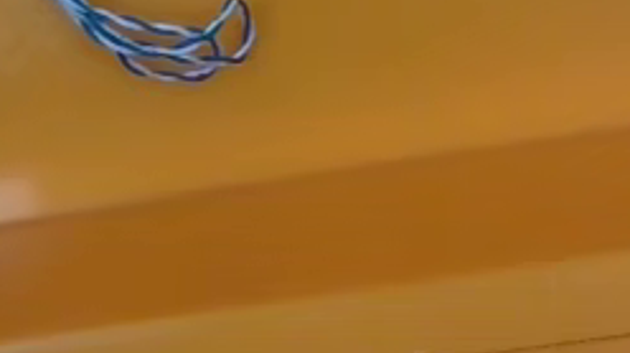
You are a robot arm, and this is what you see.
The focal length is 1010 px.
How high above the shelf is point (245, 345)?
0.062m
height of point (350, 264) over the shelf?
0.049m
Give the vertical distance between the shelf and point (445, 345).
0.063m
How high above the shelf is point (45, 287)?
0.039m
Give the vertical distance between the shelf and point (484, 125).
0.000m
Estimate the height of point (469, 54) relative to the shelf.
0.000m
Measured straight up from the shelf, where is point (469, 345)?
0.063m
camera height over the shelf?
0.220m
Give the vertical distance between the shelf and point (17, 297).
0.042m
